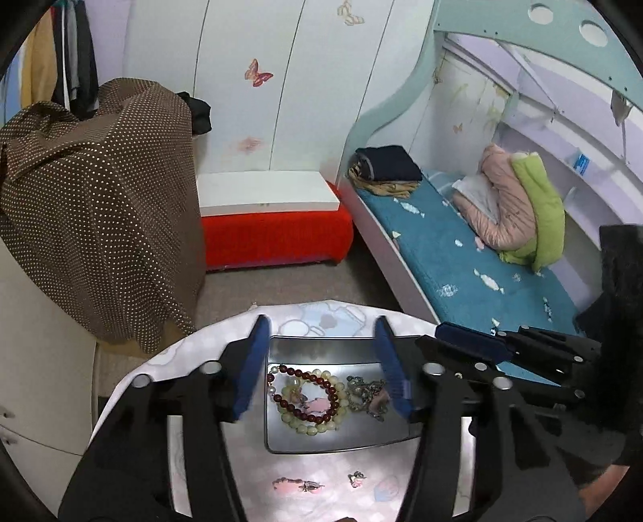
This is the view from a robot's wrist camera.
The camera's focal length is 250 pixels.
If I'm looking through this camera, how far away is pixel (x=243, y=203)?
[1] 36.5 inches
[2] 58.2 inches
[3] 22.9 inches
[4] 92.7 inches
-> [1] 36.5 inches
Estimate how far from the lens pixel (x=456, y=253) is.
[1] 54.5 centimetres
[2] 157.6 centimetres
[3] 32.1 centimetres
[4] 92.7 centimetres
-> [4] 92.7 centimetres
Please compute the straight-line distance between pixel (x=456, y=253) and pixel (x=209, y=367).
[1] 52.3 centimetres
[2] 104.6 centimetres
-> [2] 104.6 centimetres
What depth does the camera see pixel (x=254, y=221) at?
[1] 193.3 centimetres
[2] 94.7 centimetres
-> [2] 94.7 centimetres
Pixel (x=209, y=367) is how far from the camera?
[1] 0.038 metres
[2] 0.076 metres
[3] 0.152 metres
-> [2] 0.076 metres
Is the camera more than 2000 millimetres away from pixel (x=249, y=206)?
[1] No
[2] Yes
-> [1] No
